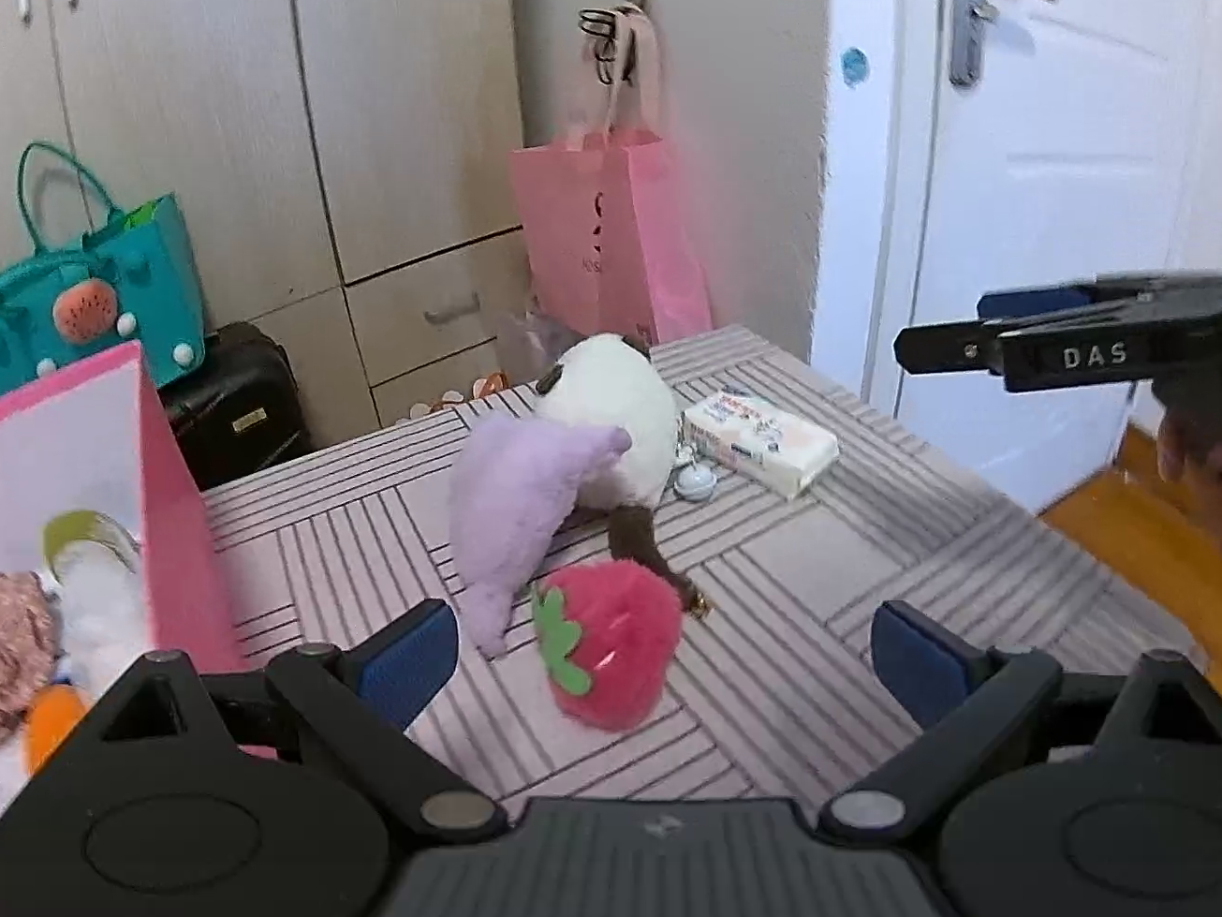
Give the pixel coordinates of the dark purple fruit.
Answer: Can't see any dark purple fruit.
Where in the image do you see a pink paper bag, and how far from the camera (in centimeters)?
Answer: [612, 241], 81.1 cm
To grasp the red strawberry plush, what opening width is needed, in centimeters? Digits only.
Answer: 5.1
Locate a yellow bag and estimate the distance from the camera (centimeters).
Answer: Yellow bag not visible.
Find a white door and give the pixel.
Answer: [1052, 147]
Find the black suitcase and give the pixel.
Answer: [238, 407]
